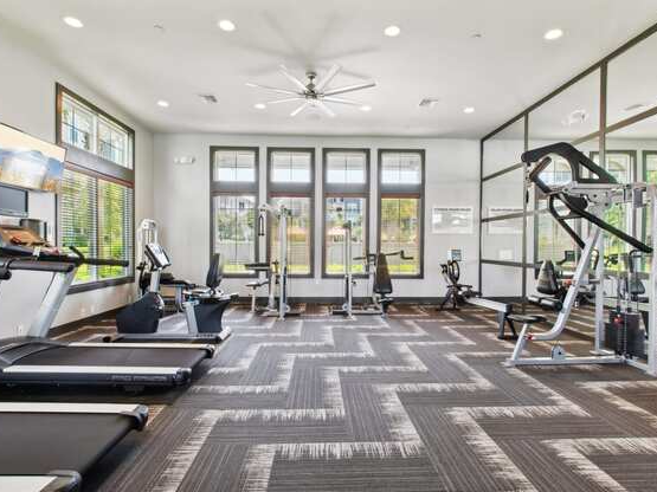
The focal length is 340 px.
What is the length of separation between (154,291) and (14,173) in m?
1.91

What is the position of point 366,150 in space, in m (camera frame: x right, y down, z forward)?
(0.82, -2.06, 7.38)

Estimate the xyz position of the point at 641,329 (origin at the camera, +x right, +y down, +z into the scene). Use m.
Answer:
(3.27, 0.87, 3.56)

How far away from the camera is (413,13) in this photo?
3.37m

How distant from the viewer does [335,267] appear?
739 cm

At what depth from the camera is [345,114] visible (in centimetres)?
595

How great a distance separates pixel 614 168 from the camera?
4502 millimetres

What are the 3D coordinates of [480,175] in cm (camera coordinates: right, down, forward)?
(332, -155, 748)

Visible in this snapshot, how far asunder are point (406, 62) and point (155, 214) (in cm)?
573

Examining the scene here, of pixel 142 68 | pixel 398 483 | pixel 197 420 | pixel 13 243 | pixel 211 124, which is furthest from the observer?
pixel 211 124

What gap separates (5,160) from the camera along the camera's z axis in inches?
142

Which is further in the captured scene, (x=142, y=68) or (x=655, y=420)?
(x=142, y=68)

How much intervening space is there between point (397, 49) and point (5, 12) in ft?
13.4

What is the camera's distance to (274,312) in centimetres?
604

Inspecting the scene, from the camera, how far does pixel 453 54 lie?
409cm

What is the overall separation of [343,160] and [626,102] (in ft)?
15.2

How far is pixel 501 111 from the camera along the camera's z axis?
5.90m

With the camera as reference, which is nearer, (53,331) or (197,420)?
(197,420)

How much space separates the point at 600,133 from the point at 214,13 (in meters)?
4.71

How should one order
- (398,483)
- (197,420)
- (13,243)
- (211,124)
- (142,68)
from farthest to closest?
(211,124), (142,68), (13,243), (197,420), (398,483)

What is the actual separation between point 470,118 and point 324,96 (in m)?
3.10

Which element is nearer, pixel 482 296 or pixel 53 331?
pixel 53 331

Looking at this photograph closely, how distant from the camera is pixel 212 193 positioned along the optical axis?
23.9 feet
